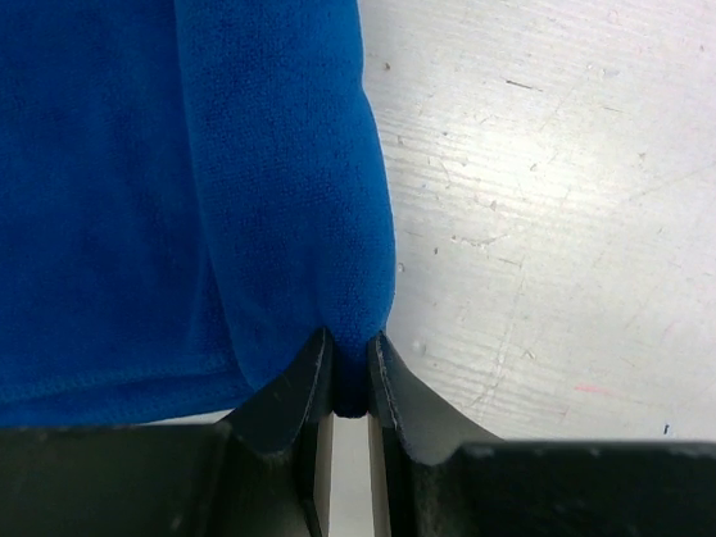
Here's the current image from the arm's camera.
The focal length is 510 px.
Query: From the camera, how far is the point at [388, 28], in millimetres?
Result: 180 millimetres or so.
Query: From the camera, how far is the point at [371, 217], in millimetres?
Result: 139 millimetres or so.
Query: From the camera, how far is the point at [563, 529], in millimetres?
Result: 30 millimetres or so.
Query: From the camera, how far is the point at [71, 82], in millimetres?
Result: 171 millimetres or so.
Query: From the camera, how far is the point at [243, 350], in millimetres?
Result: 160 millimetres or so.
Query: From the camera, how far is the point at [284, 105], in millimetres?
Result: 142 millimetres or so.
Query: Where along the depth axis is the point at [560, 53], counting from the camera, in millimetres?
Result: That's 181 millimetres.
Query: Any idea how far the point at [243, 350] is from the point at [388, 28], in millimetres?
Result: That's roughly 122 millimetres.
